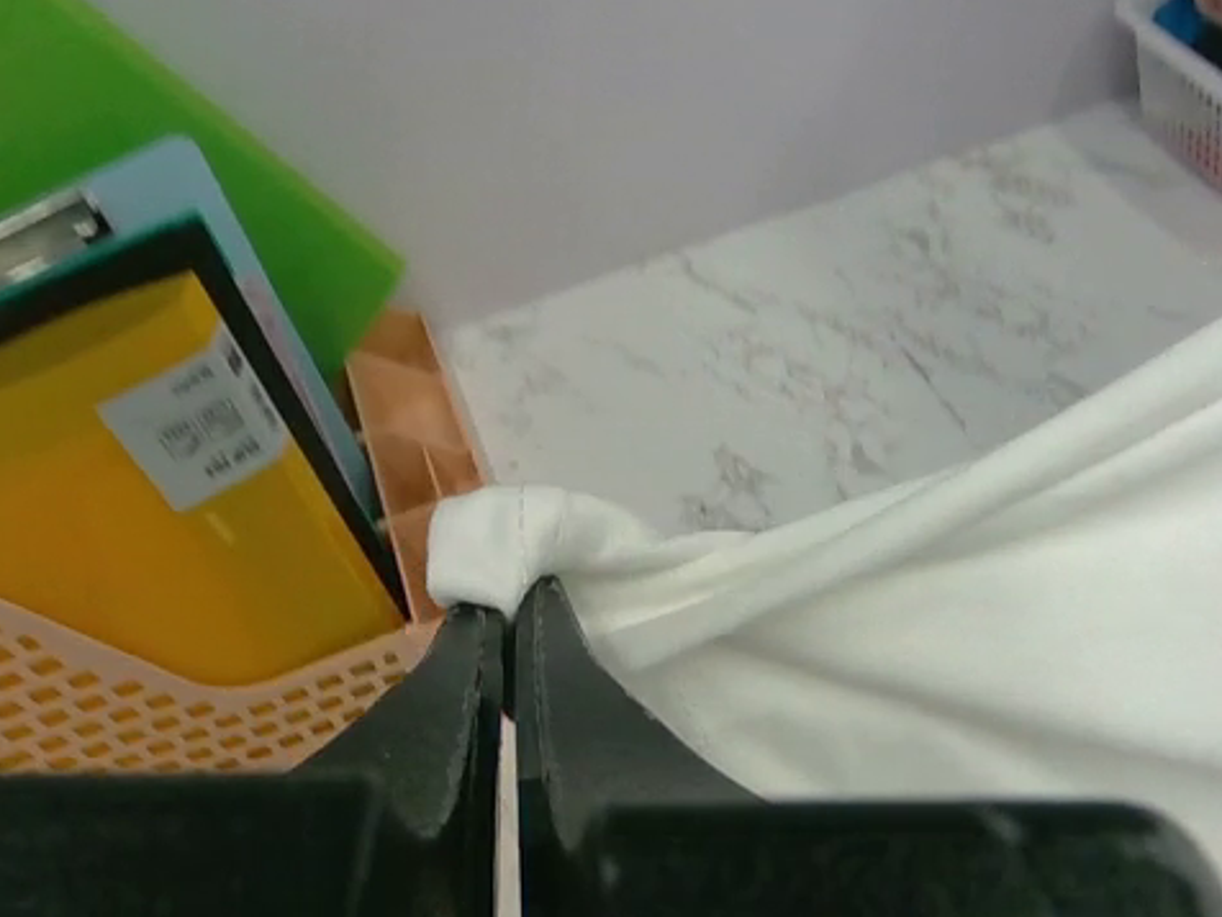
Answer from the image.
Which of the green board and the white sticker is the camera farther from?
The green board
